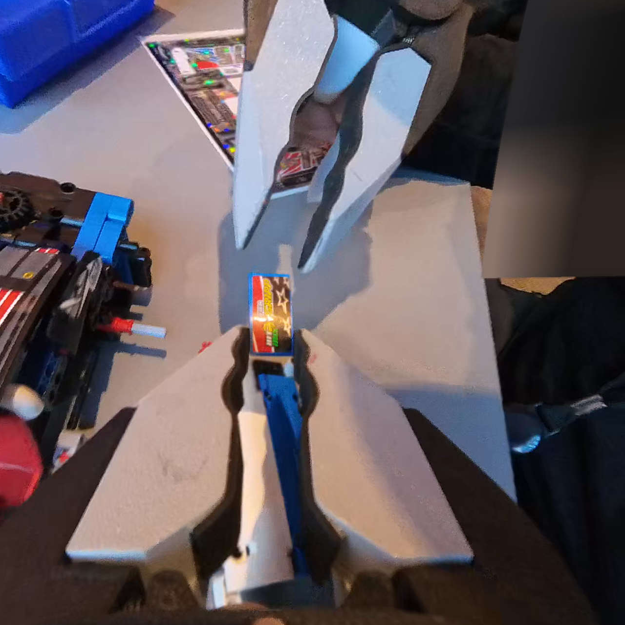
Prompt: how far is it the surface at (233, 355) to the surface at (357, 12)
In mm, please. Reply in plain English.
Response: The distance separating the surface at (233, 355) and the surface at (357, 12) is roughly 161 mm.

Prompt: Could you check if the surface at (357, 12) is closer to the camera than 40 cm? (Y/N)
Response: Y

